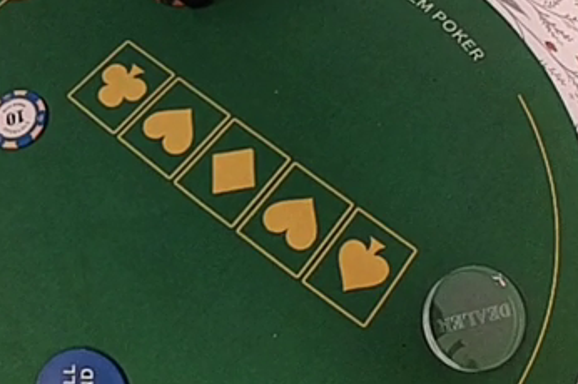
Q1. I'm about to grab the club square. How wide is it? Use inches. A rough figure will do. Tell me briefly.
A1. The club square is roughly 2 inches across.

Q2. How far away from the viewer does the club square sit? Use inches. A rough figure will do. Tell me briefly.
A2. The camera sees the club square at a depth of 14 inches.

